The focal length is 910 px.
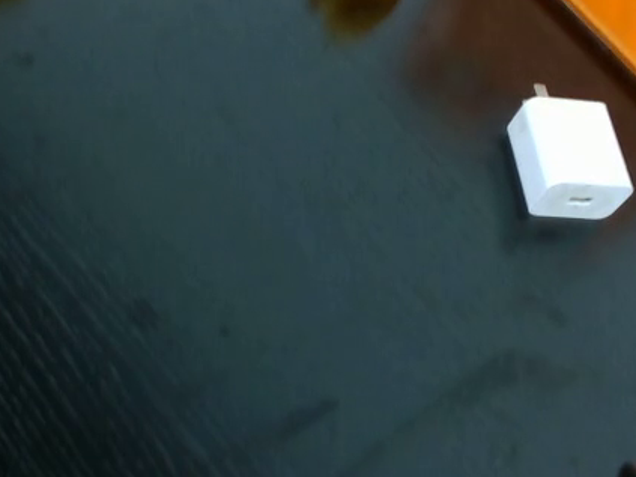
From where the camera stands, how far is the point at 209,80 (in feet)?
1.420

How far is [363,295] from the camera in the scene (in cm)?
39.5

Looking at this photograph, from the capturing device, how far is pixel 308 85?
0.450 metres

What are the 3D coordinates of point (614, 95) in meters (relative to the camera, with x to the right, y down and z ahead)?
(0.164, -0.079, 0.513)

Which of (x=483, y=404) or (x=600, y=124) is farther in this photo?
(x=600, y=124)

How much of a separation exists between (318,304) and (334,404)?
0.045 m

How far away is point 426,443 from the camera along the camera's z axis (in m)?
0.366

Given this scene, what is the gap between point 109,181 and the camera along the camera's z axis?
388mm

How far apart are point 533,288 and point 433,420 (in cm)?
9.0

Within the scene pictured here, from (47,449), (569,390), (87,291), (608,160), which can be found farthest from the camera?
(608,160)

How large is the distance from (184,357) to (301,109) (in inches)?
5.69

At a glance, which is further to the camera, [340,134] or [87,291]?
[340,134]

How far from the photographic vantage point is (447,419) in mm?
375

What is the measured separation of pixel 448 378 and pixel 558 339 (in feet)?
0.201

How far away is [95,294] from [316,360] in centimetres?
9.2

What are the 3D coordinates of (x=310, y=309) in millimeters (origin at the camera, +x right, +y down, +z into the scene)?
(-3, 30, 383)

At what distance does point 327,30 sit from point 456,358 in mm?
186

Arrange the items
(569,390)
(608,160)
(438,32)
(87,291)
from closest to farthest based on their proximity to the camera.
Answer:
1. (87,291)
2. (569,390)
3. (608,160)
4. (438,32)

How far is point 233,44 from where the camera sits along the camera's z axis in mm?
449

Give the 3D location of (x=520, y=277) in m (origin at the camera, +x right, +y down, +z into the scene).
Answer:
(0.095, 0.018, 0.425)

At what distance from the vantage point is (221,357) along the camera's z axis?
36.0cm

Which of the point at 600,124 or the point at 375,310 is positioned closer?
the point at 375,310

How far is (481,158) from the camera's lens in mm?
457
